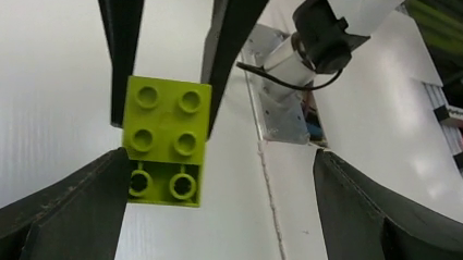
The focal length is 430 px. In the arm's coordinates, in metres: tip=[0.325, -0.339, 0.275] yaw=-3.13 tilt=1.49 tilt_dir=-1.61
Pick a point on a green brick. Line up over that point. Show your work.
Green brick: pixel (166, 112)
Where the gripper would land: (196, 180)
Offset right in the picture ≈ -0.017 m
Offset up in the picture ≈ 0.022 m
Picture right, in the arm's axes = (cos(yaw), sin(yaw)) = (cos(-3.13), sin(-3.13)) = (-1.000, -0.012)
Picture up, in the arm's axes = (-sin(yaw), cos(yaw)) = (0.012, -1.000)
Move = offset right · picture right + offset up · picture up = -0.017 · (-1.000, -0.012) + 0.022 · (0.012, -1.000) = (0.017, -0.022) m
Goal = tip + move = (0.325, -0.339) + (0.017, -0.022) = (0.342, -0.361) m
Distance to move = √(0.017² + (-0.022)²) = 0.028 m
Lined up before moving (within 0.02 m)? 0.028 ≥ 0.02, so no
